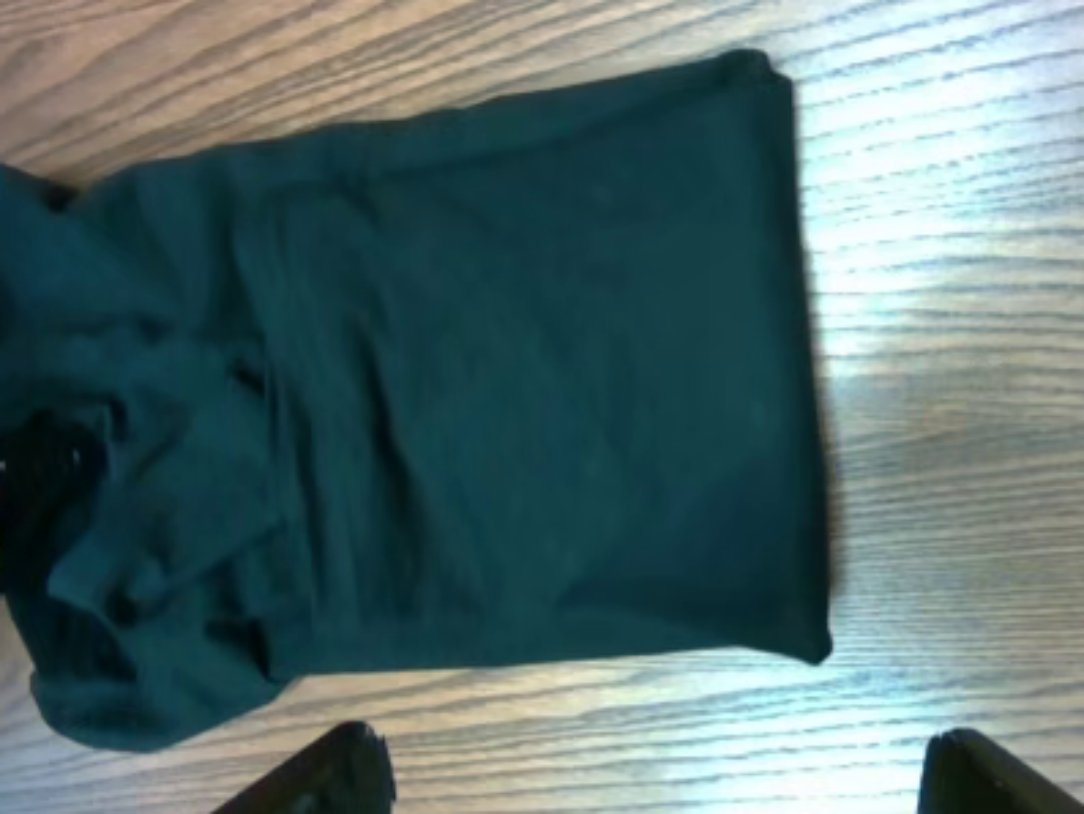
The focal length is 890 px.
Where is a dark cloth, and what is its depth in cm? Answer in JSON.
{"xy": [421, 345], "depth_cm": 34.8}
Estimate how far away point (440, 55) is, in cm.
33.3
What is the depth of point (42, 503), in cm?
34.0
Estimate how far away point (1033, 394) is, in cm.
30.2
